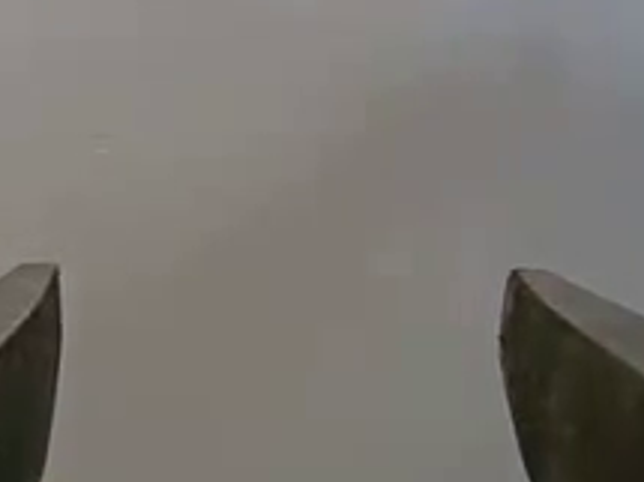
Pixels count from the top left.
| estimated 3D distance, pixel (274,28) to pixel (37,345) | 10 inches |
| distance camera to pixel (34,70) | 12 inches |
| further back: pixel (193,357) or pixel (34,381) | pixel (193,357) |
